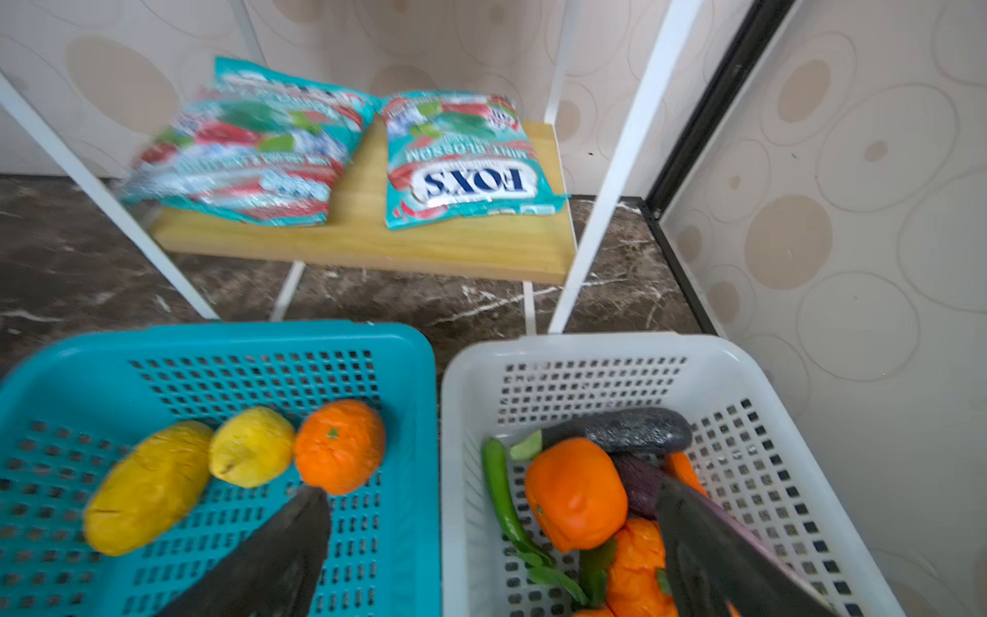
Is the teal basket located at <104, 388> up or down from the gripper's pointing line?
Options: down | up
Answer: down
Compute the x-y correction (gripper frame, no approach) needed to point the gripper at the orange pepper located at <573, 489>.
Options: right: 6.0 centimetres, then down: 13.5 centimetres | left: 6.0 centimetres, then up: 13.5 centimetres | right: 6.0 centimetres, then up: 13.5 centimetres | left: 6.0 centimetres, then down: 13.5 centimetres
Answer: right: 6.0 centimetres, then down: 13.5 centimetres
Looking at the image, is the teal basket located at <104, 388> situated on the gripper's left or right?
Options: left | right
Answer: left
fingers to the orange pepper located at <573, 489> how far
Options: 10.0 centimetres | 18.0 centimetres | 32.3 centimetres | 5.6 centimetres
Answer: 18.0 centimetres
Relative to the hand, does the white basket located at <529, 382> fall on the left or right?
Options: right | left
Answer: right
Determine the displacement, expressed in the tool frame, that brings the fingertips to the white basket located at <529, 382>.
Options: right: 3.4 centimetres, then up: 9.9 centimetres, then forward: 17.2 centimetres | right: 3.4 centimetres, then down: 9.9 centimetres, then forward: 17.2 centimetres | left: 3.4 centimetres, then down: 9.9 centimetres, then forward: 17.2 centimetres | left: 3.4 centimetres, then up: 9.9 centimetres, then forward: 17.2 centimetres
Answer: right: 3.4 centimetres, then down: 9.9 centimetres, then forward: 17.2 centimetres
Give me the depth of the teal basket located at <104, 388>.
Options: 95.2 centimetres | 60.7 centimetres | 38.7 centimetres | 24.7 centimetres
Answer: 24.7 centimetres
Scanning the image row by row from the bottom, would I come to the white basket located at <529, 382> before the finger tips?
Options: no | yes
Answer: no
